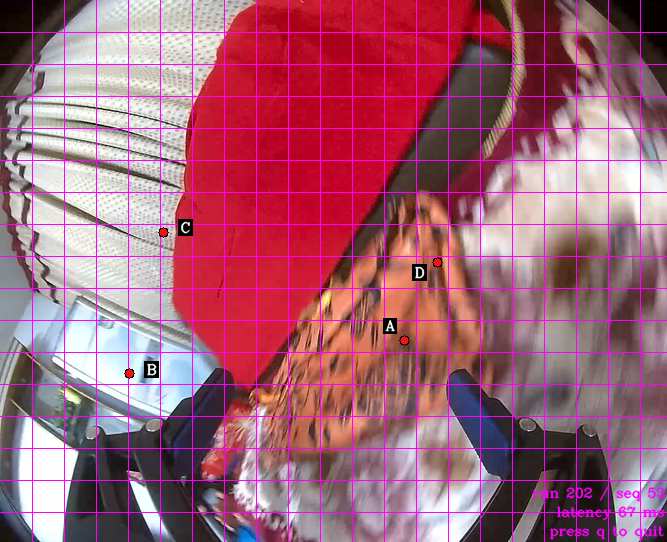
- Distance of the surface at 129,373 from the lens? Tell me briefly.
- Somewhere near 1079 mm.
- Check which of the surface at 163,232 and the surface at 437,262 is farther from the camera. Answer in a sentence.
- The surface at 163,232 lies farther out.
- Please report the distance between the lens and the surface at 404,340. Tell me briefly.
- About 266 mm.
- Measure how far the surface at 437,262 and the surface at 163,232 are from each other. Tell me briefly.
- Roughly 1108 mm in a straight line.
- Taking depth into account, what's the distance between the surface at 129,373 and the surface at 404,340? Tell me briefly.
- About 1577 mm apart.
